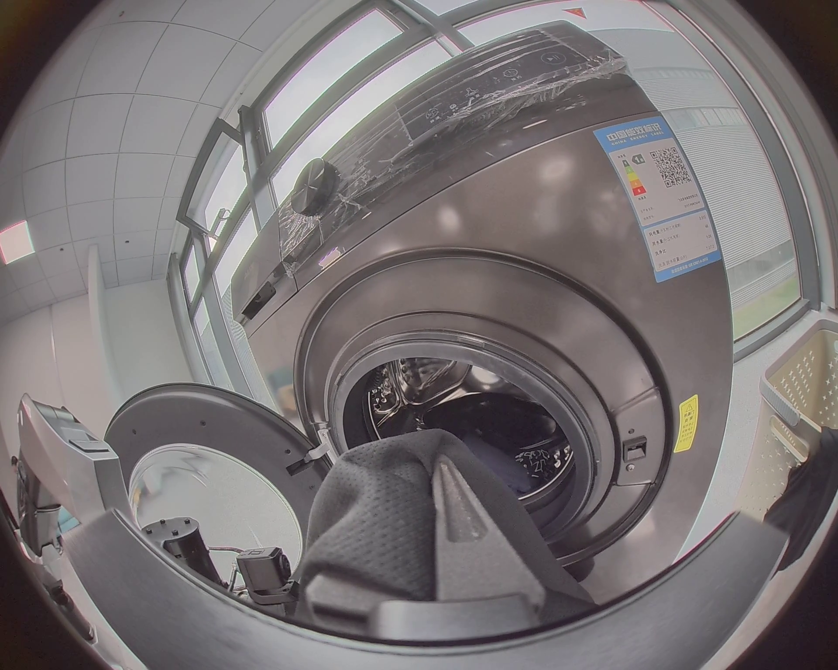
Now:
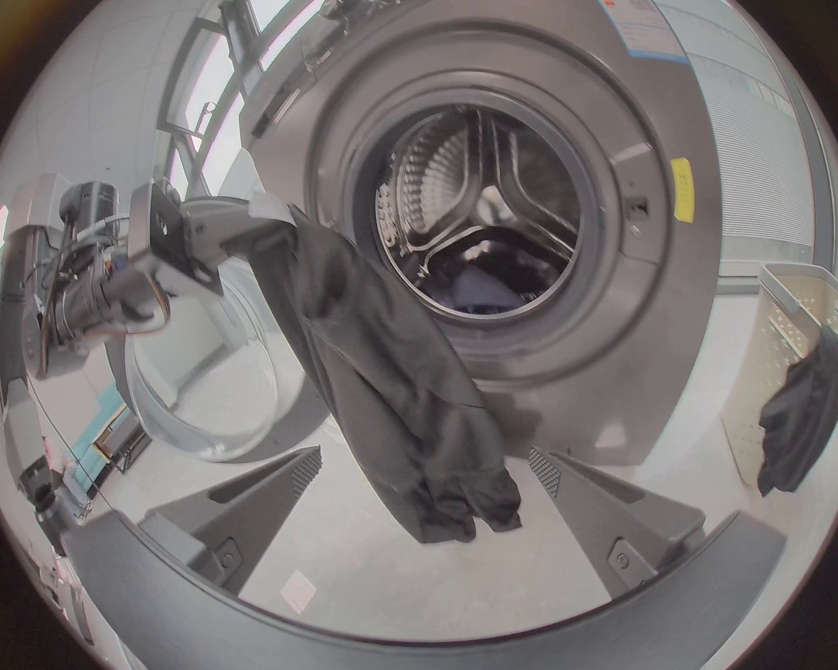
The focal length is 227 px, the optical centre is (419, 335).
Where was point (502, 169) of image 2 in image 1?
hidden
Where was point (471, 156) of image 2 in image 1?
hidden
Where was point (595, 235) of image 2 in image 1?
[588, 480]
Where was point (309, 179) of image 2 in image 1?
[300, 380]
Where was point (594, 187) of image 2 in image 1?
[589, 443]
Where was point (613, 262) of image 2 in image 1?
[605, 493]
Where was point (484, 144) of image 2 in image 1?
hidden
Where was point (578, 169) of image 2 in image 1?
[574, 431]
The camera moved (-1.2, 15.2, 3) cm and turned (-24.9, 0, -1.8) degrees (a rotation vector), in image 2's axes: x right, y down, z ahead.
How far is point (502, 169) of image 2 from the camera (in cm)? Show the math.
Same point in image 1: hidden, so can't triangulate
Depth ≈ 37.3 cm
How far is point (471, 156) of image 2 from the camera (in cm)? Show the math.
Same point in image 1: hidden, so can't triangulate
Depth ≈ 38.7 cm
